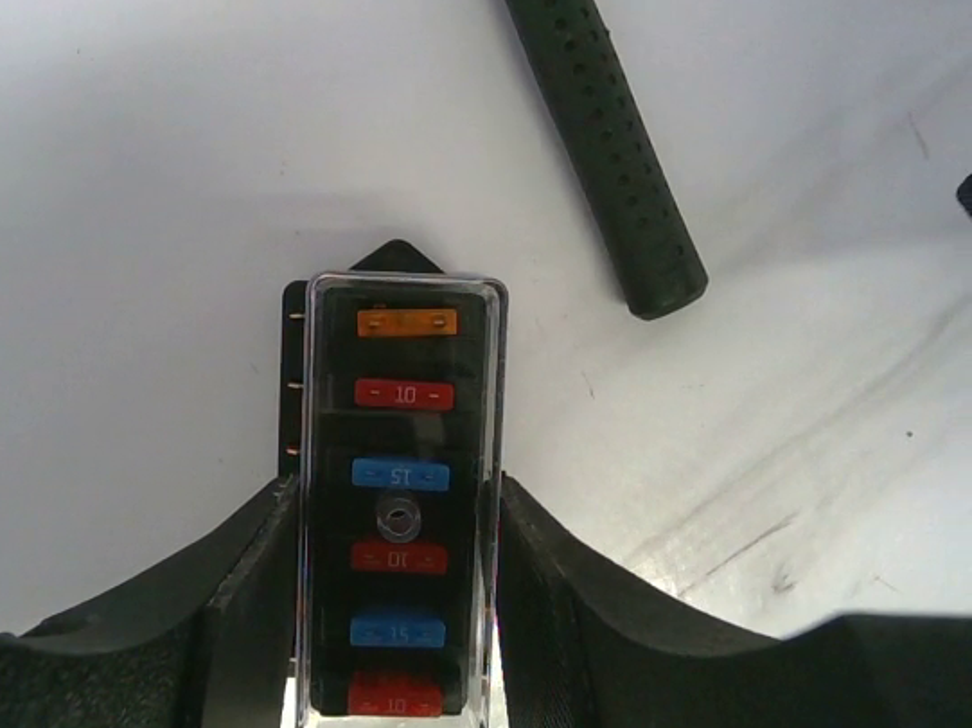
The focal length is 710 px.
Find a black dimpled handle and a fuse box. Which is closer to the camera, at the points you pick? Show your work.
Black dimpled handle: at (599, 139), depth ≈ 15.4 cm
Fuse box: at (401, 507), depth ≈ 13.4 cm
Comparison: 13.4 < 15.4
Answer: fuse box
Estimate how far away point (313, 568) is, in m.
0.136
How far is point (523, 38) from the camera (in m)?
0.154
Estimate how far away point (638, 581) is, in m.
0.091
